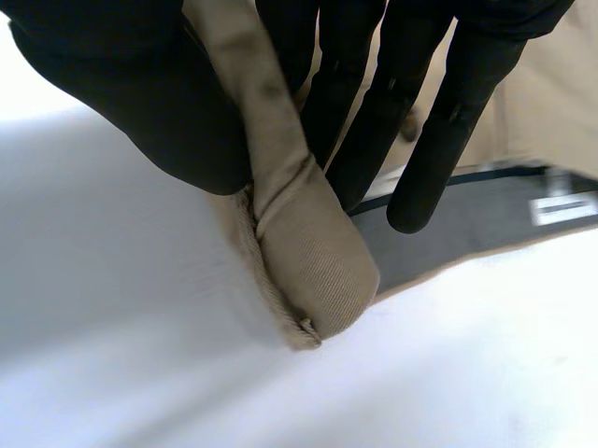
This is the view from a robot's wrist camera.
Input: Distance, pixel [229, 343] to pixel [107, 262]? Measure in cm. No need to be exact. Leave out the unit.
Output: 6
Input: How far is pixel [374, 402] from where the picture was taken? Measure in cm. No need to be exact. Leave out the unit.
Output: 17
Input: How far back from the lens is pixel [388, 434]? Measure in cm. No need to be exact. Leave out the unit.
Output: 17
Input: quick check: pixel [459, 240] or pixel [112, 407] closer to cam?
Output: pixel [112, 407]
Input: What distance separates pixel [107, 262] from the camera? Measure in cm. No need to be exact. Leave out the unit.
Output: 14
